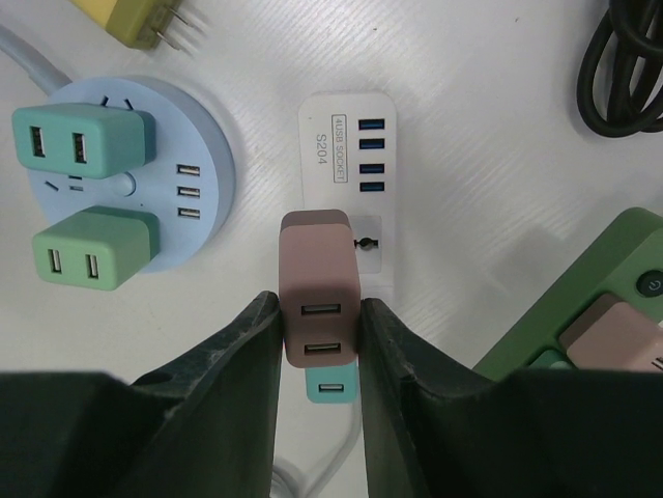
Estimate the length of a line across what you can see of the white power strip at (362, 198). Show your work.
True size ~ 4.7 cm
Edges: (304, 198), (395, 198)
Apparent size = 395 - 304 = 91 px
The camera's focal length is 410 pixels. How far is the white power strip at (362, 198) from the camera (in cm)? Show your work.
Depth = focal length * true size / apparent size = 410 * 4.7 / 91 = 21.2 cm
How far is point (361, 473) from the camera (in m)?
0.074
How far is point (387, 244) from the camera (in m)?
0.221
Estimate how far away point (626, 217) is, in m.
0.230
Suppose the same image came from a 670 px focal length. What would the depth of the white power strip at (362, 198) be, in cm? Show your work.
Depth = focal length * true size / apparent size = 670 * 4.7 / 91 = 34.6 cm
